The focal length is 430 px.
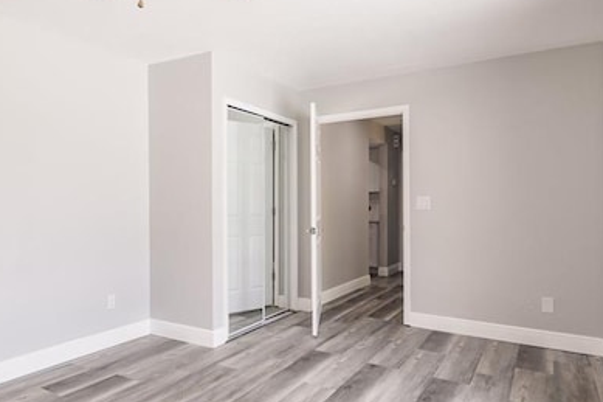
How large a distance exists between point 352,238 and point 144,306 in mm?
2857

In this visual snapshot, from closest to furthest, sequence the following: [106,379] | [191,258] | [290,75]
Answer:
[106,379], [191,258], [290,75]

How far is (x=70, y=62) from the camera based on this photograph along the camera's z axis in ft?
10.3

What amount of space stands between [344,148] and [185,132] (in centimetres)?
244

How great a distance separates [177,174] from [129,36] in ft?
3.87

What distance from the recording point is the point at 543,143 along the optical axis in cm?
383

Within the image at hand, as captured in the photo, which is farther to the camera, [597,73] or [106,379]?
[597,73]

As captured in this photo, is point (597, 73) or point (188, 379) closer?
point (188, 379)

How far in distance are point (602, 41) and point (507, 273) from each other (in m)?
1.96

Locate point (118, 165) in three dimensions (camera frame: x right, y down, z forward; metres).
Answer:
(-1.60, -0.31, 3.56)

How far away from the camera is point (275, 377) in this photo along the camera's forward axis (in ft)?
9.68

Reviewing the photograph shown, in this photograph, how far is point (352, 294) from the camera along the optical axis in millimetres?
5528

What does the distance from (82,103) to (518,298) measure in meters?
3.97

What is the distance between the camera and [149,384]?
2.76 meters

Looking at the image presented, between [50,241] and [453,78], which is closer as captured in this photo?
[50,241]

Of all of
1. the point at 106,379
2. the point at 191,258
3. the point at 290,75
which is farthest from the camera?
the point at 290,75

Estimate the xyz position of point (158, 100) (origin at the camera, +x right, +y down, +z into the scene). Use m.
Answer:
(-1.32, -0.92, 3.80)

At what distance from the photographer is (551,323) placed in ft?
12.4

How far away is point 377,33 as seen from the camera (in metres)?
3.30

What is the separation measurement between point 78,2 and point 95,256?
6.25 feet

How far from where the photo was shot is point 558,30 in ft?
11.1

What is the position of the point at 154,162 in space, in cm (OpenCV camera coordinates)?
(-138, -36, 382)
